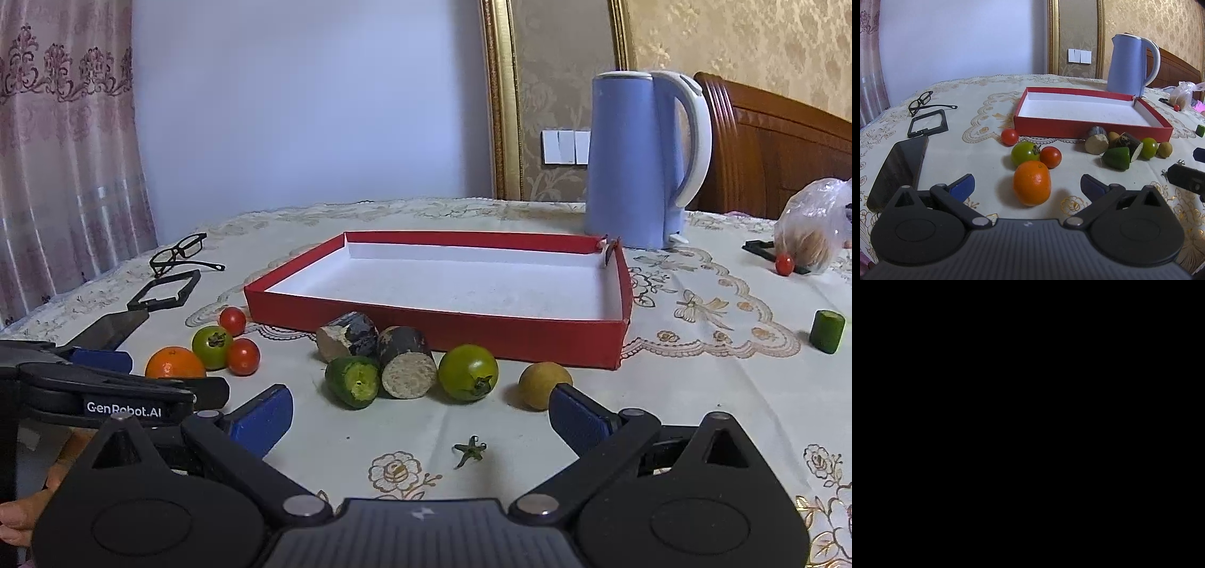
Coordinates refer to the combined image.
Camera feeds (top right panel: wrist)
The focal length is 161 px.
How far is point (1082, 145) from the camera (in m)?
0.244
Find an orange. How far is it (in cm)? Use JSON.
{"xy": [1032, 183], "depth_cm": 13.3}
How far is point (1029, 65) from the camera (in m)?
1.013
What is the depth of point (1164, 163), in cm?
18.9
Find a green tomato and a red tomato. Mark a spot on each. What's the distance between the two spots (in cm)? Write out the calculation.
Green tomato: at (1025, 153), depth: about 18.6 cm
Red tomato: at (1050, 156), depth: about 19.2 cm
Offset in the image plane: about 3.1 cm
Depth offset = 19.2 - 18.6 = 0.6 cm
Distance = sqrt(offset in the image plane^2 + depth offset^2) = sqrt(3.1^2 + 0.6^2) = 3.2 cm
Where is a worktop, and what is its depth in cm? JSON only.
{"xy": [967, 151], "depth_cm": 23.2}
